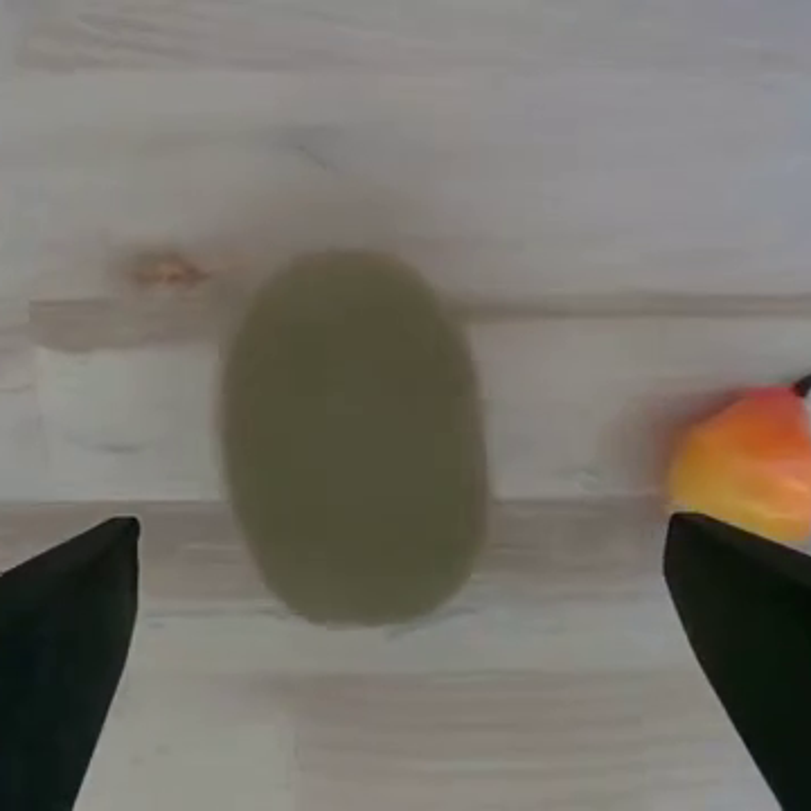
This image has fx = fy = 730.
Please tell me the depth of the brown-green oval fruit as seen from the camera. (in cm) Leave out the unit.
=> 16.6
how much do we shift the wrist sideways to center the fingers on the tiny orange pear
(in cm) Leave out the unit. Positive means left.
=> -7.3
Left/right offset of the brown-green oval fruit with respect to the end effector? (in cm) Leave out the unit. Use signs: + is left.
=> 0.5
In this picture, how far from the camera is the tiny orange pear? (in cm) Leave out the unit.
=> 14.6
